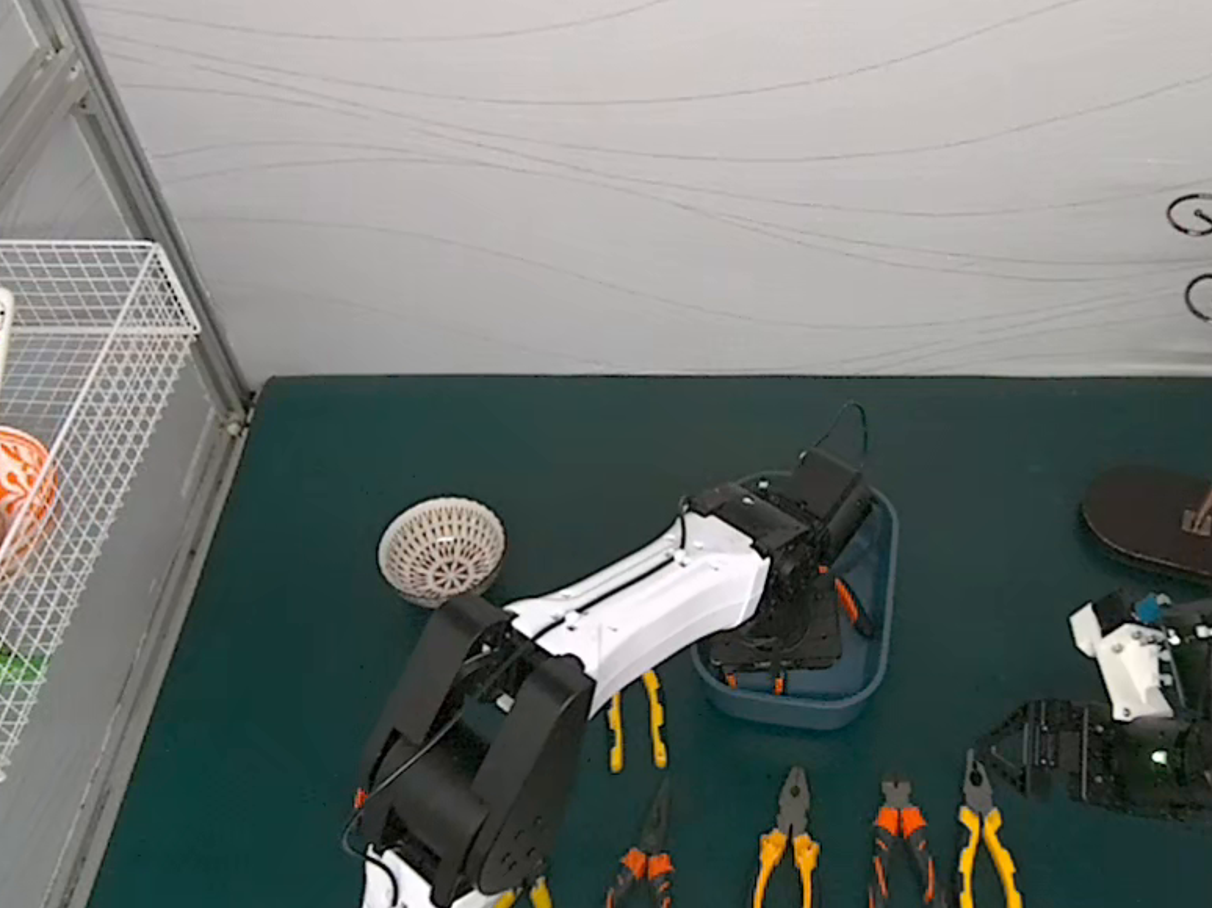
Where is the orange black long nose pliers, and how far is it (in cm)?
(638, 866), 88.9 cm
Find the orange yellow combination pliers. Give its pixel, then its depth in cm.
(793, 830), 90.8 cm
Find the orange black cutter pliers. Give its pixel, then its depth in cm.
(899, 821), 91.3 cm
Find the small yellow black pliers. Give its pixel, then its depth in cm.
(979, 819), 91.4 cm
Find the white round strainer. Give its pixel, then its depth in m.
(443, 551), 1.082 m
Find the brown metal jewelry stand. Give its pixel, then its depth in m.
(1148, 517), 1.110 m
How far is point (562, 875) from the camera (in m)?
0.894
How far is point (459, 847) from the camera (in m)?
0.554
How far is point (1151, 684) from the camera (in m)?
0.764
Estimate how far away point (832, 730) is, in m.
0.978
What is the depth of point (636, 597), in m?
0.625
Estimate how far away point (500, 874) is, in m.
0.561
